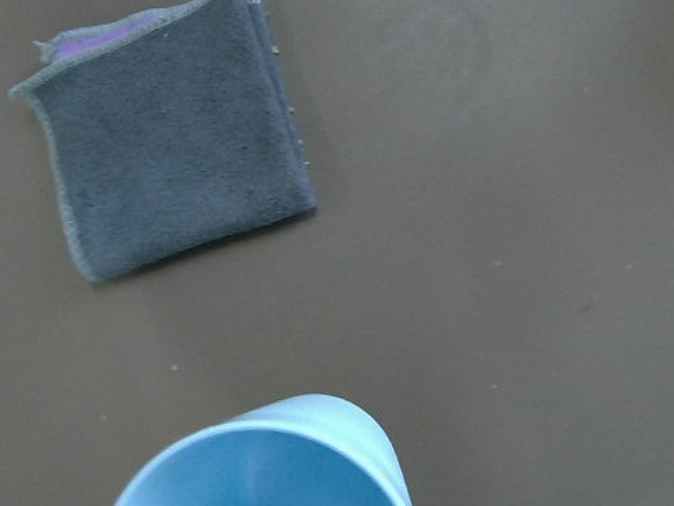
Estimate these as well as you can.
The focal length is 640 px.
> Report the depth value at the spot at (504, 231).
295mm
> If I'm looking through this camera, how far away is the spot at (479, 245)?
296mm
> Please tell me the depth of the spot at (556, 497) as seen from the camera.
281mm
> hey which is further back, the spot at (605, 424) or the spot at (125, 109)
the spot at (125, 109)
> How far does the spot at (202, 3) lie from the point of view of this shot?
322mm
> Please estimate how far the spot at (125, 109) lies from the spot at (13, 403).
162mm
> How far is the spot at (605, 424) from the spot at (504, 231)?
96mm
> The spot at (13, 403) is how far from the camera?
337mm
